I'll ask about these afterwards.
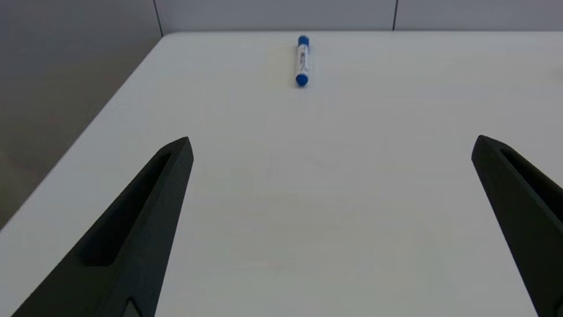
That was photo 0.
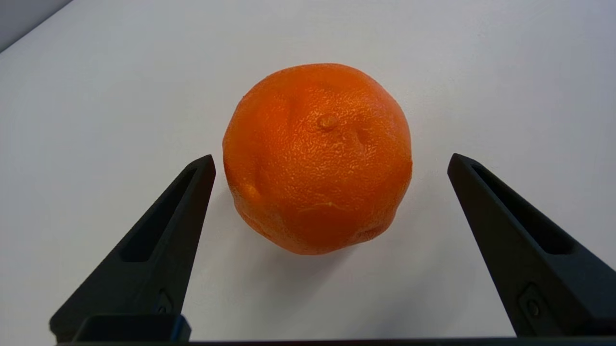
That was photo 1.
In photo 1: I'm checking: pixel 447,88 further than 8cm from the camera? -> Yes
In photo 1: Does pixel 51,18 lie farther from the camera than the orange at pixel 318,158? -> Yes
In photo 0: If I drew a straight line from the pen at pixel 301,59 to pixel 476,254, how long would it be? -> 34.4cm
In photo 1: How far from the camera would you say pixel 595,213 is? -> 17.4cm
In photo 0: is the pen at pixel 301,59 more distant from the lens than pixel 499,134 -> Yes
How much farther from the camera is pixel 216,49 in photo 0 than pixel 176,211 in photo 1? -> 50.5cm
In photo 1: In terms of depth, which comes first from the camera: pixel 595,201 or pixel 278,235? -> Pixel 278,235
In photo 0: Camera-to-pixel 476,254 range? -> 25.9cm
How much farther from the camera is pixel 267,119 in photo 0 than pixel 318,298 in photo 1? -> 25.9cm
